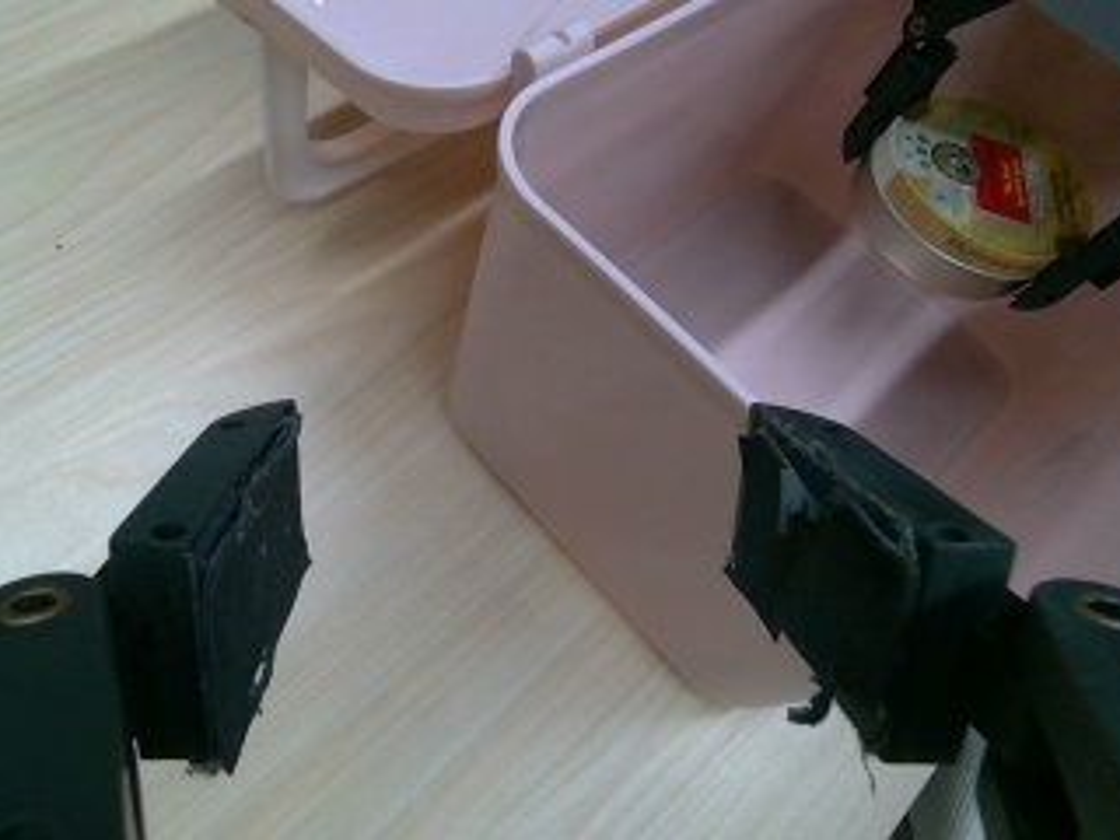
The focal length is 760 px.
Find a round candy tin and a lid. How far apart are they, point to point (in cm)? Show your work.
Round candy tin: at (967, 187), depth ≈ 24.1 cm
Lid: at (411, 82), depth ≈ 18.0 cm
Difference across the image ≈ 17.4 cm
Depth difference = 24.1 - 18.0 = 6.1 cm
Distance = sqrt(difference across the image^2 + depth difference^2) = sqrt(17.4^2 + 6.1^2) = 18.4 cm
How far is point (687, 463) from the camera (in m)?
0.170
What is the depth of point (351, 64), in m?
0.180
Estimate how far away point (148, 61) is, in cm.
32.9
